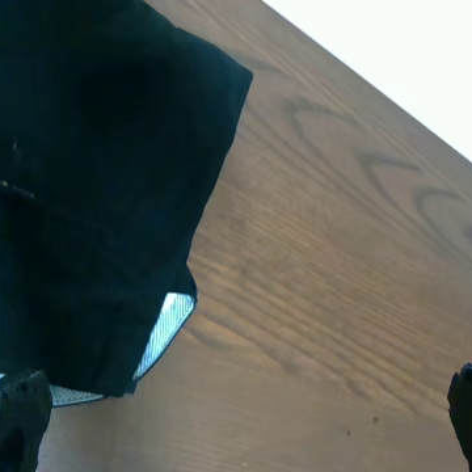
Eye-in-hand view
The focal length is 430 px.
**Euclidean distance, fingertips → the black garment @ column 34, row 116? (in centimeters) Tell me briefly.**
Looks like 21.5 centimetres.

